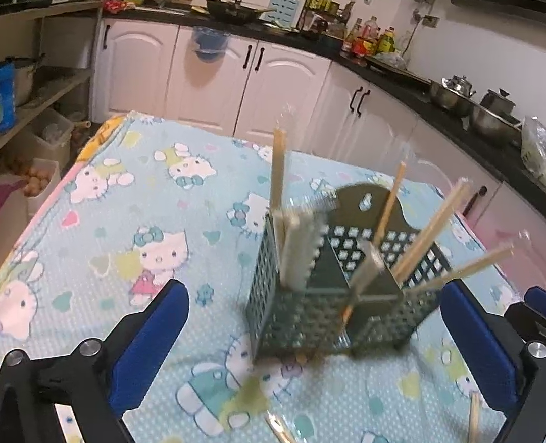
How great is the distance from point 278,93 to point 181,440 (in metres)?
1.619

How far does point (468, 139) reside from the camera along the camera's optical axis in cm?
65.8

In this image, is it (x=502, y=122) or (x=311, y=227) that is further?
(x=502, y=122)

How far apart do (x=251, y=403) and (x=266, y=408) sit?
0.014 metres

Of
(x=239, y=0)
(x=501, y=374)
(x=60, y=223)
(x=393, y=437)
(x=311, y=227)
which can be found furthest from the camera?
(x=239, y=0)

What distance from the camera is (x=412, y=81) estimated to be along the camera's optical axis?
1.089m

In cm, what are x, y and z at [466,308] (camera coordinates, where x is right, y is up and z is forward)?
(6.1, -2.9, 8.3)

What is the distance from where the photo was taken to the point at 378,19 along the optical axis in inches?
69.76

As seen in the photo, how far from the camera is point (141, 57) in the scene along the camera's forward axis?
130.2cm

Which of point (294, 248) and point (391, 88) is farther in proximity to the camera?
point (391, 88)

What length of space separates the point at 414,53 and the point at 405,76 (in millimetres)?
777

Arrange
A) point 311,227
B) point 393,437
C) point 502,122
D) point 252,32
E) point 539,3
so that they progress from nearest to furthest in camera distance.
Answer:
point 311,227, point 393,437, point 502,122, point 539,3, point 252,32

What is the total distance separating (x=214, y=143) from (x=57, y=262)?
15.50 inches

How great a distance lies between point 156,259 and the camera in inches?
13.38

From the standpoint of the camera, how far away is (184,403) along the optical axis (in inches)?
8.73

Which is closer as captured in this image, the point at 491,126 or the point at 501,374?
the point at 501,374

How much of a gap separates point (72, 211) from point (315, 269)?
31.6cm

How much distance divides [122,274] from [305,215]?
24.7 centimetres

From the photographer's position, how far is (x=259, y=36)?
135.2cm

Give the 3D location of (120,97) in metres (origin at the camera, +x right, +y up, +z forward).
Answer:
(-0.824, 0.632, 1.415)

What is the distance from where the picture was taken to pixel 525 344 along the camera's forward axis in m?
0.060

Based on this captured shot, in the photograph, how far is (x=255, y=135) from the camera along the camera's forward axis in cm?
172.2

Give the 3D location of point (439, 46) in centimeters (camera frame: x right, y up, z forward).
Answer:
(93.5, 100.7, 139.3)
